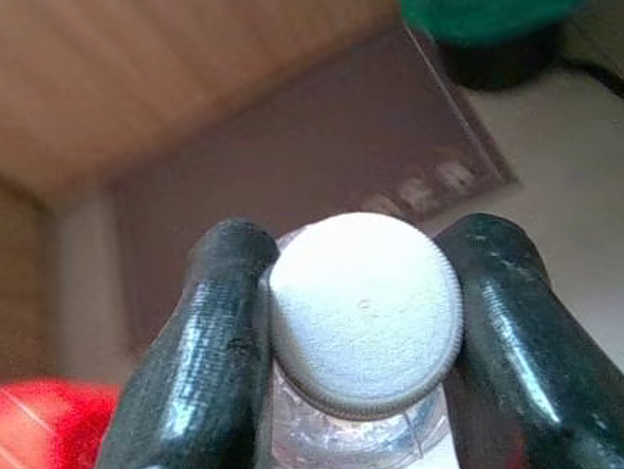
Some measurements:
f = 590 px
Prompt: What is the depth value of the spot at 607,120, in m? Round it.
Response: 0.92 metres.

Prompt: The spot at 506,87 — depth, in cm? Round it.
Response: 100 centimetres.

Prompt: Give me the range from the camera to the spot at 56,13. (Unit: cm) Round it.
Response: 96 centimetres.

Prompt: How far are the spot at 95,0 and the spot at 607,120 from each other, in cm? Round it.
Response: 86 centimetres.

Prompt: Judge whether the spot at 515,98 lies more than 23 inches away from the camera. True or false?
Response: True.

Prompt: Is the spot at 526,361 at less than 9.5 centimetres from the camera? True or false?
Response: True.

